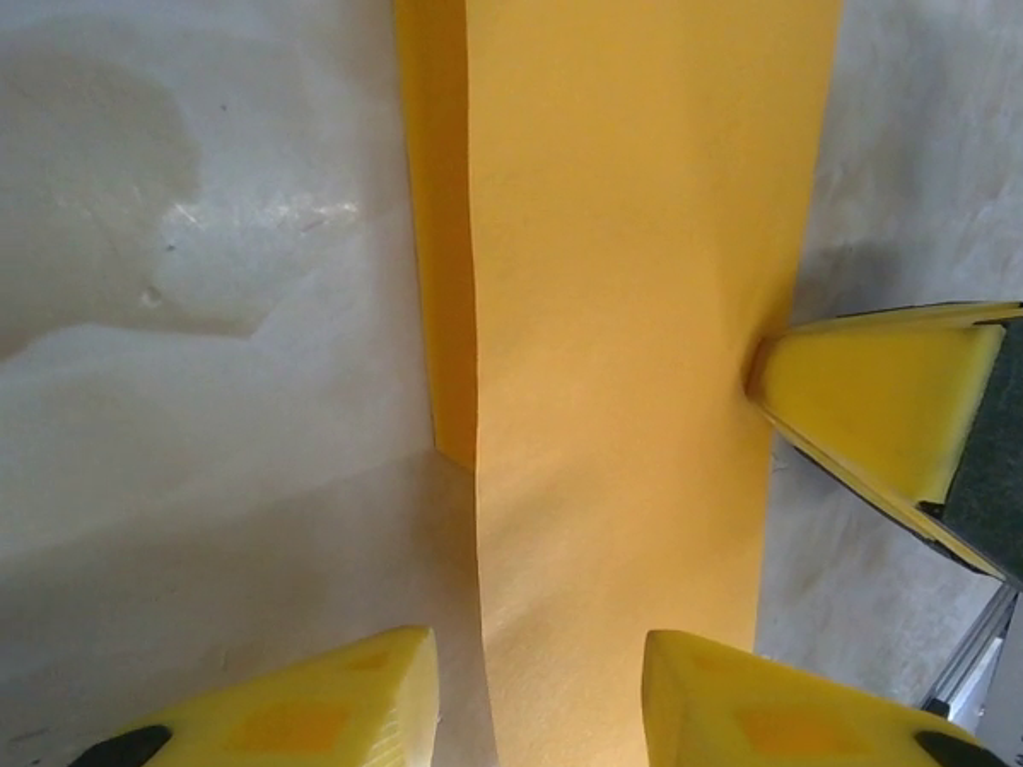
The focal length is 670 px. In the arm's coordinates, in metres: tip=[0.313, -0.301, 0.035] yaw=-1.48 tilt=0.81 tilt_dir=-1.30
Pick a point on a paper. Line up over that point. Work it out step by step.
Paper: pixel (615, 342)
Spot straight below the gripper: (455, 605)
Error right in the image: about 0.033 m
Error up in the image: about 0.038 m
Image right, in the arm's axes = (cos(yaw), sin(yaw)) = (cos(-1.48), sin(-1.48)) = (0.091, -0.996)
Image up, in the arm's axes = (-sin(yaw), cos(yaw)) = (0.996, 0.091)
Move = error right * image right + error up * image up = 0.033 * (0.091, -0.996) + 0.038 * (0.996, 0.091) = (0.041, -0.029) m
Target = tip + move = (0.313, -0.301) + (0.041, -0.029) = (0.354, -0.330) m
Length of the move = sqrt(0.041^2 + (-0.029)^2) = 0.050 m
Lined up before the move (within 0.02 m)? 0.050 >= 0.02, so no
